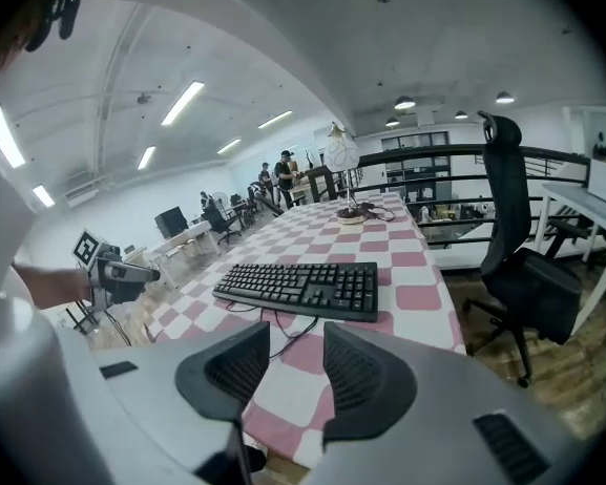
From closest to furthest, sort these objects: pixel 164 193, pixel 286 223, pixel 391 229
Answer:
pixel 391 229
pixel 286 223
pixel 164 193

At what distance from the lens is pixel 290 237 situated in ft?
2.219

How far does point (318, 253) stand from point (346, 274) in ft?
0.560

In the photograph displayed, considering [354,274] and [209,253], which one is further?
[209,253]

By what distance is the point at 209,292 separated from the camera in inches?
17.33

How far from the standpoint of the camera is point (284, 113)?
4.520m

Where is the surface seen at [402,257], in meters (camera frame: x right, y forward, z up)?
(0.247, 0.356, -0.037)

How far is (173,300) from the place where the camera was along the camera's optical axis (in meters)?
0.440

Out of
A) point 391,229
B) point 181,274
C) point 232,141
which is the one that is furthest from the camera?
point 232,141

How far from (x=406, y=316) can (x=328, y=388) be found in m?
0.166

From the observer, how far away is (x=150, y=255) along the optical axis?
202.9cm

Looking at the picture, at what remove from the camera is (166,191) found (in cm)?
472.5

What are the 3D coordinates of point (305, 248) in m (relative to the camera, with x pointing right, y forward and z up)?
(0.007, 0.546, -0.020)

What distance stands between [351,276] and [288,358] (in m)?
0.194

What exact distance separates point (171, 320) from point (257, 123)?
22.819ft

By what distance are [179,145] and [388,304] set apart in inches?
273.62

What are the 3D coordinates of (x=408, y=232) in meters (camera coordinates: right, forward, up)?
(0.334, 0.453, 0.032)

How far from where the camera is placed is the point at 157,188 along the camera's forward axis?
14.481ft

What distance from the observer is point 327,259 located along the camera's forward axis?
1.453 feet

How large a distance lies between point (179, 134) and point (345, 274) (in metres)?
6.249

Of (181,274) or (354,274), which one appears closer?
(354,274)

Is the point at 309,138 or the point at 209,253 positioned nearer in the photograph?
the point at 209,253

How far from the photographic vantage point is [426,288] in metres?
0.255
